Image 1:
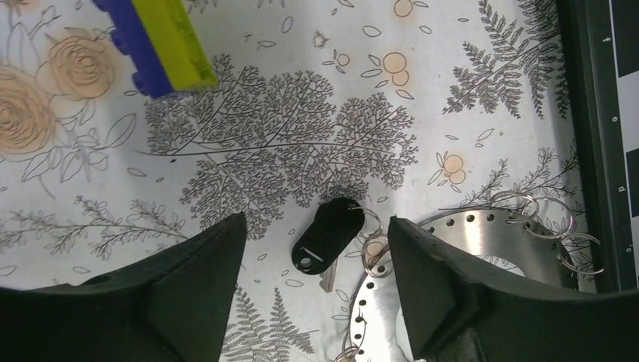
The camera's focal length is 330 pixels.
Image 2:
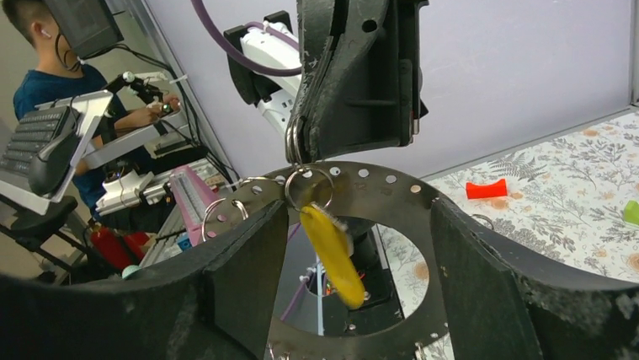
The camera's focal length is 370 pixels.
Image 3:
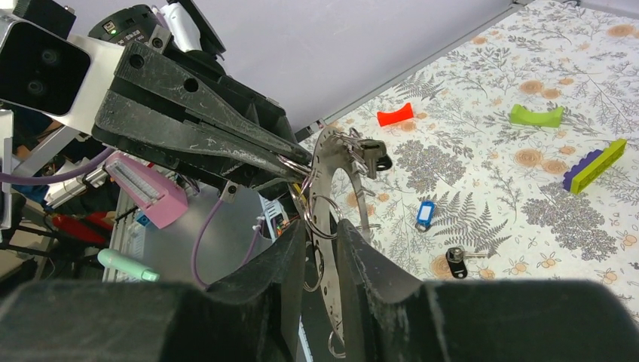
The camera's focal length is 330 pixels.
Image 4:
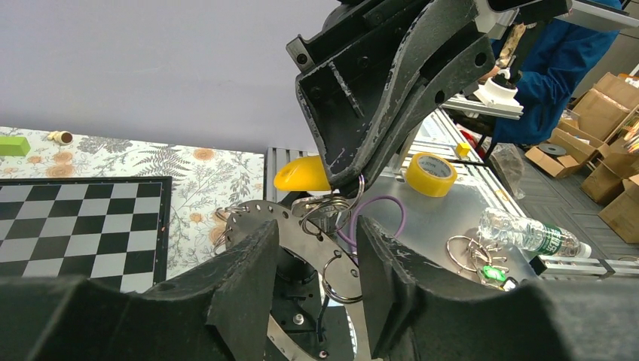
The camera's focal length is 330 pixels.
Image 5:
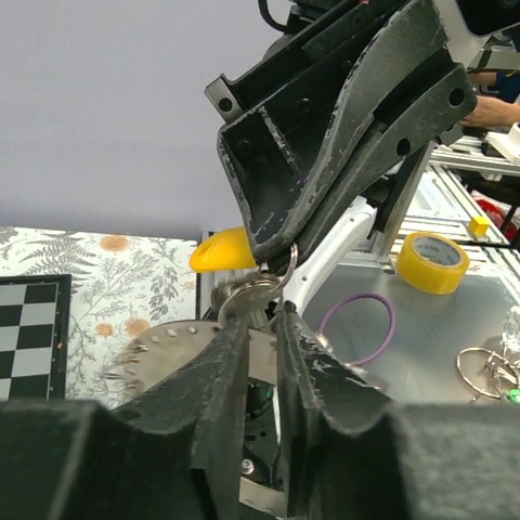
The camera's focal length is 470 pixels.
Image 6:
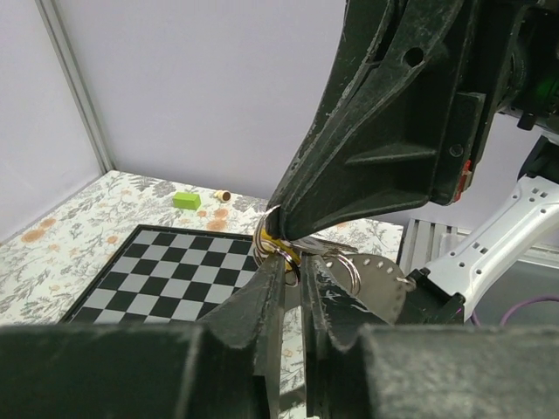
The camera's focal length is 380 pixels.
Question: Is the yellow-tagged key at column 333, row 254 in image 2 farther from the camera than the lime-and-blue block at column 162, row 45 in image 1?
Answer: yes

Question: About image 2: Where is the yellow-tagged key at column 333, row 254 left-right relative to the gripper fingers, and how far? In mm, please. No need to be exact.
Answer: 10 mm left

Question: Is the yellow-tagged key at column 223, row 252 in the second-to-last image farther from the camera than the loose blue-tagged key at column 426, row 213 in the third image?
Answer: no

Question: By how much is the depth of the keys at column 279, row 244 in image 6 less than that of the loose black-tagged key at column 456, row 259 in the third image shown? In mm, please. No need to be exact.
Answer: 335 mm

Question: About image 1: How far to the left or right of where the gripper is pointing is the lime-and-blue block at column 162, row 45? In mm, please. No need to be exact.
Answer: 55 mm left

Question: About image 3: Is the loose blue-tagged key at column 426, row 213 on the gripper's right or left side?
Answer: right

